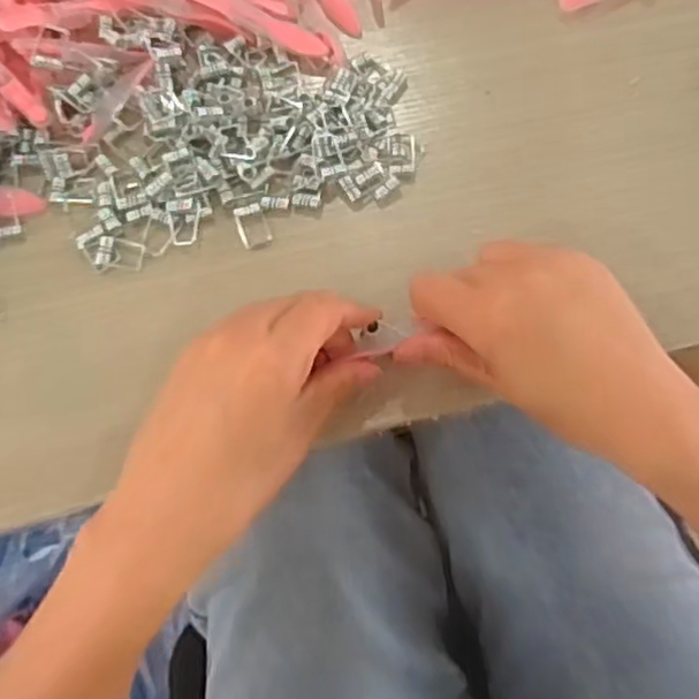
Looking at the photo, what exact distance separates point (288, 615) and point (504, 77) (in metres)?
0.300

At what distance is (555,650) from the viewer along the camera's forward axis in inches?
17.16

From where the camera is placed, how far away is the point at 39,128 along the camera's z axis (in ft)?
1.302

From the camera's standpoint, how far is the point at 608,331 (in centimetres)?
30.2

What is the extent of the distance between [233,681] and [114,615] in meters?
0.169

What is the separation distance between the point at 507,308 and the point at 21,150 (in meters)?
0.265

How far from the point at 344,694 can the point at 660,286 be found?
263mm

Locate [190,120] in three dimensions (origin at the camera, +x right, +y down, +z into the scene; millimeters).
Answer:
(-80, -120, 382)

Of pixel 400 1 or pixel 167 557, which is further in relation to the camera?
pixel 400 1

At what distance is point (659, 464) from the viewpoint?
0.294m

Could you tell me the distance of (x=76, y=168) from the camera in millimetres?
394

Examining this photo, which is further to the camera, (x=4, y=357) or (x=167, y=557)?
(x=4, y=357)

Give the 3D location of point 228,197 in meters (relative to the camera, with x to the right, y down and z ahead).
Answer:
(-0.060, -0.080, 0.384)

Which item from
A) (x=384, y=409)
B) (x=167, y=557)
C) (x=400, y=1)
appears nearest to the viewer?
(x=167, y=557)

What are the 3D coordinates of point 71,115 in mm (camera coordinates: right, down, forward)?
(-143, -125, 398)

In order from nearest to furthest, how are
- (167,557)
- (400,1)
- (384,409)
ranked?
(167,557) < (384,409) < (400,1)

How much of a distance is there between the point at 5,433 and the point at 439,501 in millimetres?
222

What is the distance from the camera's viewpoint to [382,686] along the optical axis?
0.442 metres

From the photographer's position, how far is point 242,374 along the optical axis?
289mm

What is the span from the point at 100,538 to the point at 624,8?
37.3cm

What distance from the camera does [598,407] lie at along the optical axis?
0.981ft

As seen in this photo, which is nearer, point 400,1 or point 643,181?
point 643,181

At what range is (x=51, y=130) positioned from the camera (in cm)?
40.0
